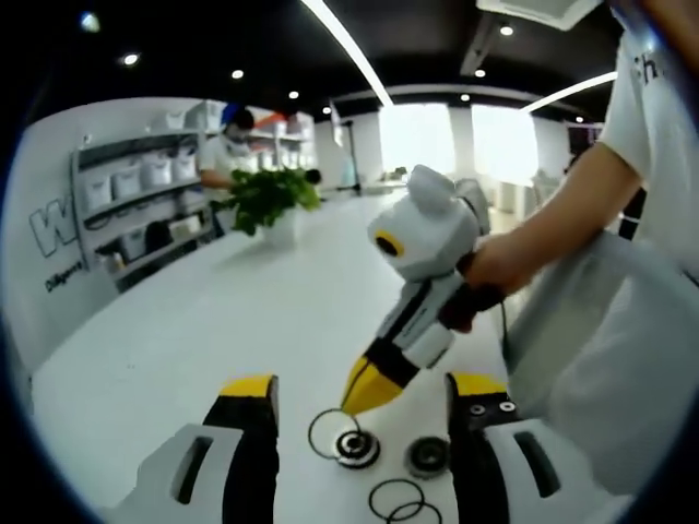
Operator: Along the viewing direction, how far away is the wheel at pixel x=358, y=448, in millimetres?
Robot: 153mm
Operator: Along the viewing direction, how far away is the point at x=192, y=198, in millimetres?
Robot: 2247mm
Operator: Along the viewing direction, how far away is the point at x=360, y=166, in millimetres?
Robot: 4988mm
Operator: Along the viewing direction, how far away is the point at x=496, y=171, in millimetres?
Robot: 4111mm
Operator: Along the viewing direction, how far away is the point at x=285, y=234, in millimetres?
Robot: 779mm
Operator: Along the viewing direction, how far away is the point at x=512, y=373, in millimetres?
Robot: 232mm
